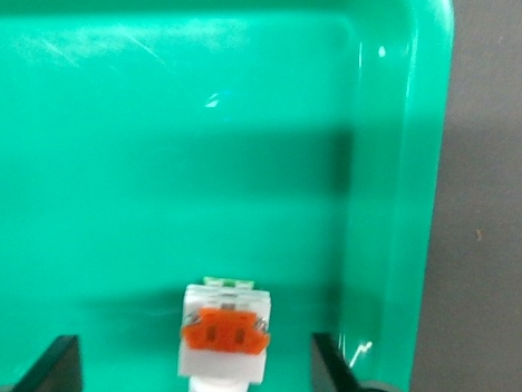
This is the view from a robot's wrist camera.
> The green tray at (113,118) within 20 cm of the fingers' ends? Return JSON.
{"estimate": true}
